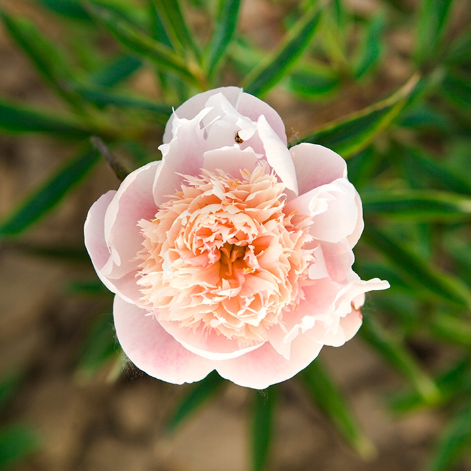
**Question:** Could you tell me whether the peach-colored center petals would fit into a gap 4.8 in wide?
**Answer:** Yes.

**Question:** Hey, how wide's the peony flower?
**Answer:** 5.0 in.

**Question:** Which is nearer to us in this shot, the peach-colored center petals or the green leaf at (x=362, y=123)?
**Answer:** The peach-colored center petals.

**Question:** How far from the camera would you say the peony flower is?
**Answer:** 14.0 in.

